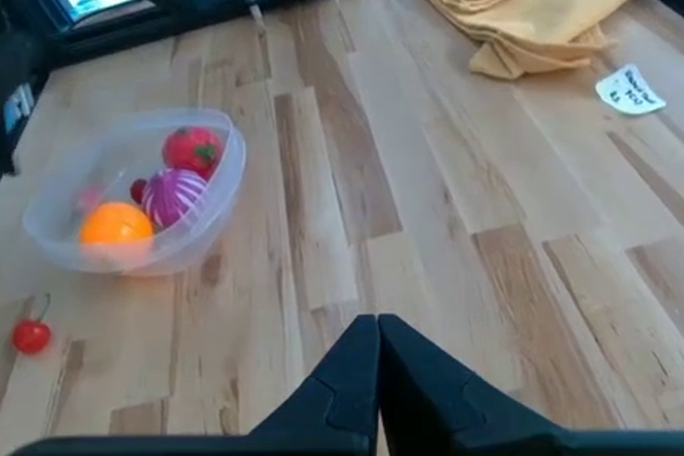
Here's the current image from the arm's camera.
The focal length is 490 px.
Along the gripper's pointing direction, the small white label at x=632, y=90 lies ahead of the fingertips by 34.5 cm.
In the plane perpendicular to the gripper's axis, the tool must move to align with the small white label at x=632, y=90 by 24.6 cm to the right and 4.0 cm up.
